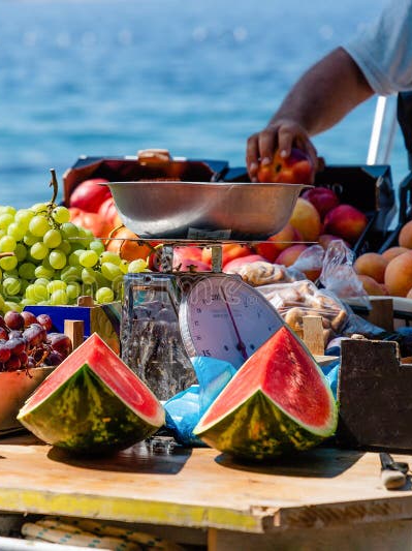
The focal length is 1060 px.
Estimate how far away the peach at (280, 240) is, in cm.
384.0
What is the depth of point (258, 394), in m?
2.09
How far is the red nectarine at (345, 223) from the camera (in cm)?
407.8
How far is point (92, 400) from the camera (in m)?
2.13
